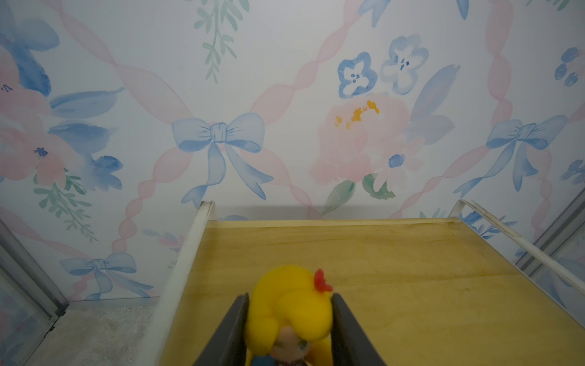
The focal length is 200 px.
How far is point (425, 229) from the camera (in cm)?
22.4
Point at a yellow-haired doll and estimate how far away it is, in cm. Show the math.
Pixel: (289, 322)
Endpoints: (247, 315), (332, 315)
Size in pixels = 332 - 247 = 85 px
True size ≈ 3.2 cm
Distance from the camera = focal length × true size / size in pixels = 200 × 3.2 / 85 = 7.5 cm
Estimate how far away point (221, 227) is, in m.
0.205
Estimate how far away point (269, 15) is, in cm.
26.3
